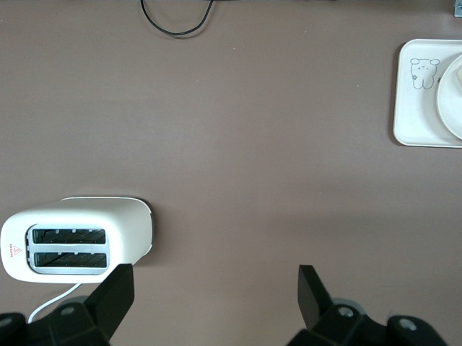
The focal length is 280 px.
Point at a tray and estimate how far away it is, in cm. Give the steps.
Pixel: (426, 59)
Edges: (427, 40), (427, 145)
Apparent span = 145 − 40 = 105 px
Physical span ≈ 22.4 cm
Distance = focal length × physical span ÷ apparent span = 280 × 22.4 ÷ 105 = 59.7 cm
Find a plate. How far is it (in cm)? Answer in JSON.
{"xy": [450, 89], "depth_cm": 59.2}
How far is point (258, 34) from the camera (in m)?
0.60
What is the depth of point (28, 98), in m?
0.61
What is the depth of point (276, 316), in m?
0.62
